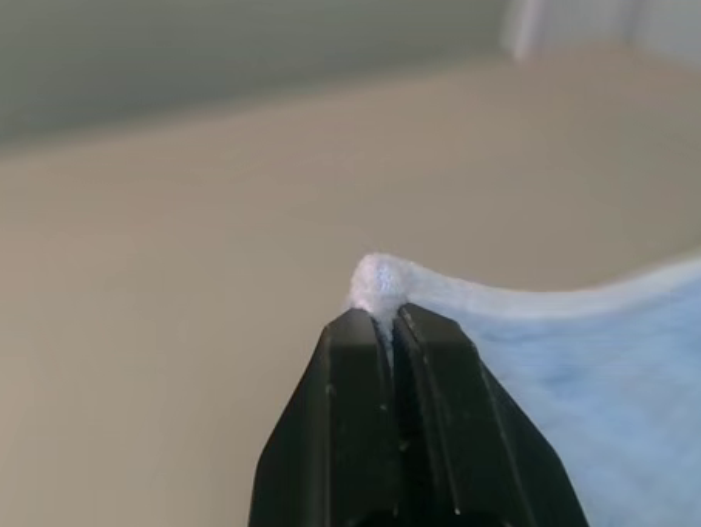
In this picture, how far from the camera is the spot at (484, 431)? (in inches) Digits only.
2.6
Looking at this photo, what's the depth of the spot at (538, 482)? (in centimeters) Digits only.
6.4
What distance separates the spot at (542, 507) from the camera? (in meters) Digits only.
0.062
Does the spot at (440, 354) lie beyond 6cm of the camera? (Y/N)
Y
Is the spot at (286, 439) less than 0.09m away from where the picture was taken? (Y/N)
Y
